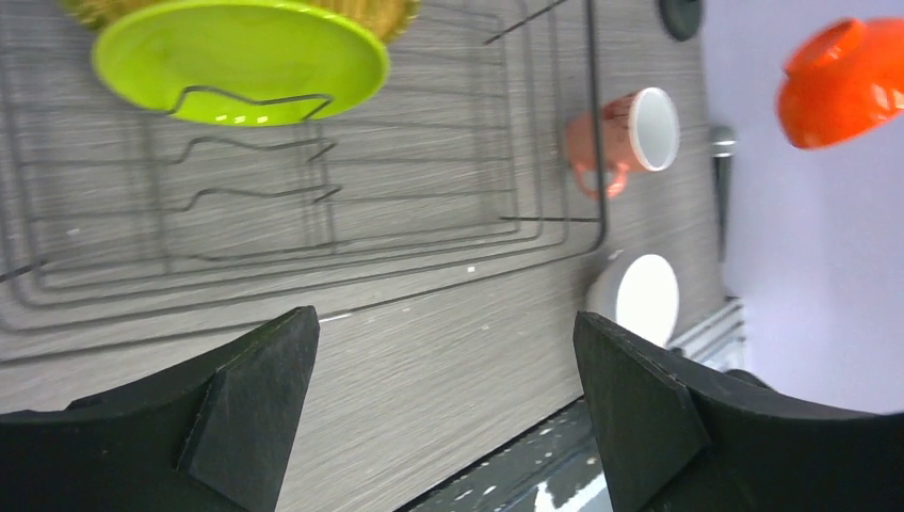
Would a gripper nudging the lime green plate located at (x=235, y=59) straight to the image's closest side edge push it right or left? Left.
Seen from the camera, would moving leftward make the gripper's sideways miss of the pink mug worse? Yes.
